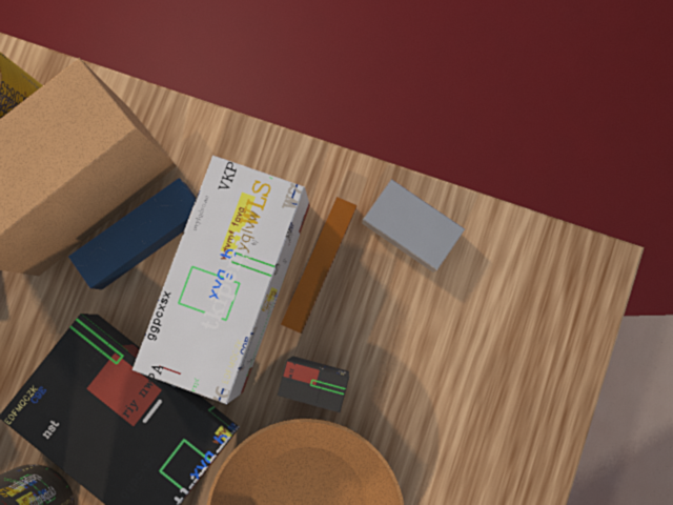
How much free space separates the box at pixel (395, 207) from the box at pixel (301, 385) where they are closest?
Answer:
Approx. 9.9 centimeters
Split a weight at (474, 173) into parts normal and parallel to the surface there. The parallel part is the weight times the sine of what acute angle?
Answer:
Approx. 0°
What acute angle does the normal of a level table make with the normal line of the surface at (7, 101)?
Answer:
Approx. 90°
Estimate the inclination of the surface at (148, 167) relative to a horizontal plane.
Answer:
Approx. 90°
